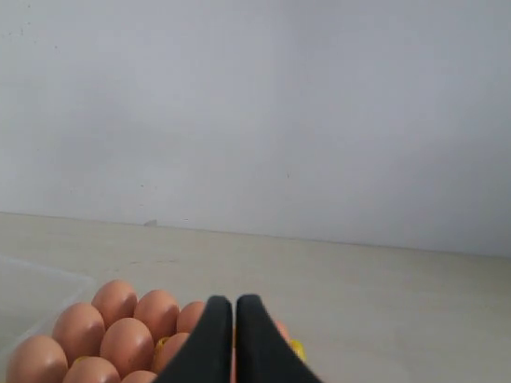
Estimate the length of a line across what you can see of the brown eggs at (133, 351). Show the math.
Real size ≈ 4.6 cm
Opposite edges: (109, 327), (149, 367)
Size in the image = √((149 − 109)² + (367 − 327)²) = 57 px
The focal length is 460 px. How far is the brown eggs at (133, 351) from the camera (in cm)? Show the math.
Distance from the camera = focal length × real size / size in the image = 460 × 4.6 / 57 = 37.1 cm
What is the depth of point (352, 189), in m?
0.68
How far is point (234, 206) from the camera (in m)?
0.72
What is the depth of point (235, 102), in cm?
65.6
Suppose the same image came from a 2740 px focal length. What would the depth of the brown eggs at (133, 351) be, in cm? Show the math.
Distance from the camera = focal length × real size / size in the image = 2740 × 4.6 / 57 = 221.1 cm
